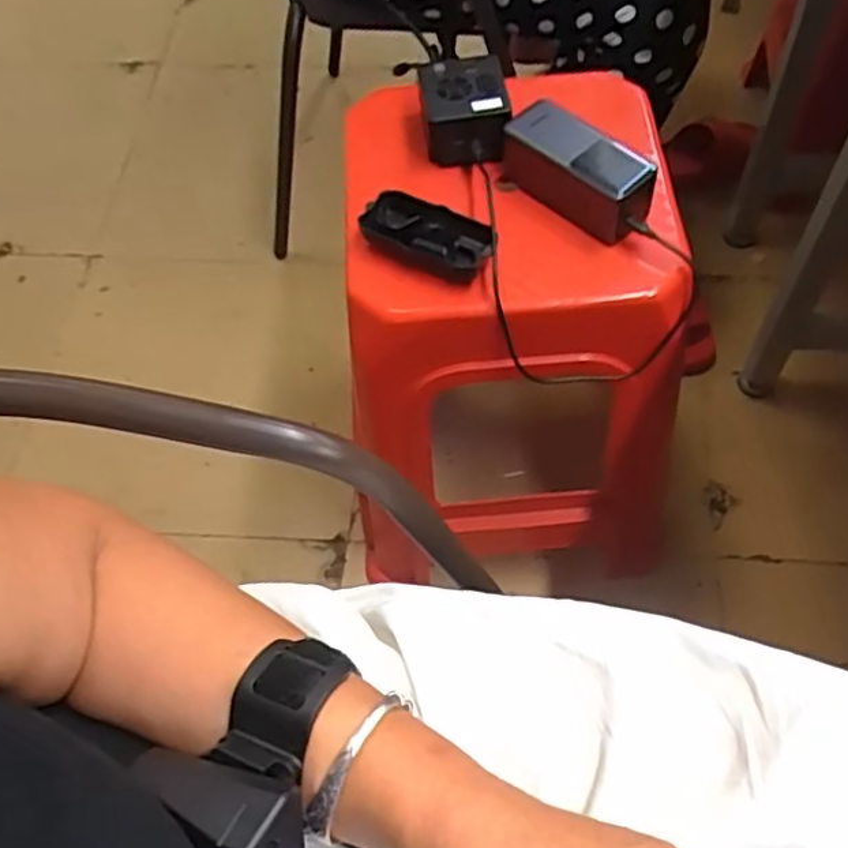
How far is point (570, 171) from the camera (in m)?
0.620
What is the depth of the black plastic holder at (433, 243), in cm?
62.5
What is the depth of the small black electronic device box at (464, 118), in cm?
68.2
